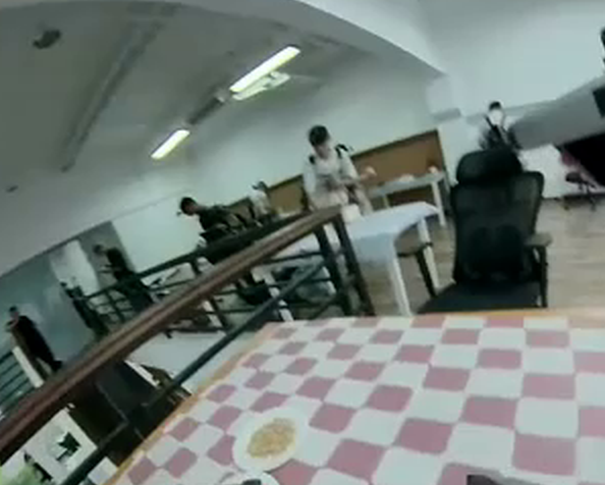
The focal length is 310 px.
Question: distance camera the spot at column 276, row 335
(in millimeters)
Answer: It's about 934 mm away.

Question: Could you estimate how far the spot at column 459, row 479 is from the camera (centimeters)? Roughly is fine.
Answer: The depth is 27 cm.

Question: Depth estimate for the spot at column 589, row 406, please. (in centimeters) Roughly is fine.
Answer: It's roughly 28 cm from the lens.

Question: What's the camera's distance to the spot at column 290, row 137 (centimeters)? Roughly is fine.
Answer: It's about 574 cm away.

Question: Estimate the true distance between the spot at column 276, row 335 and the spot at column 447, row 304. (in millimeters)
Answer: Best guess: 930 mm.

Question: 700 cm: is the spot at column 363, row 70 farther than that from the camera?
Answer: nope

